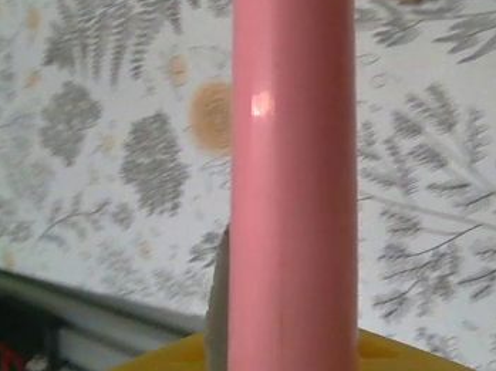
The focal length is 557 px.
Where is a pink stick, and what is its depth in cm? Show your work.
Position in the image: (293, 88)
Edges: (234, 144), (354, 145)
Apparent size = sqrt((354 - 234)^2 + (145 - 144)^2) = 120 px
Actual size ≈ 1.2 cm
Depth = focal length * actual size / apparent size = 557 * 1.2 / 120 = 5.6 cm
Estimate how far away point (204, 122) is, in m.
0.308
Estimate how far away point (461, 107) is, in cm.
22.3
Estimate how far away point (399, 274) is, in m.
0.243
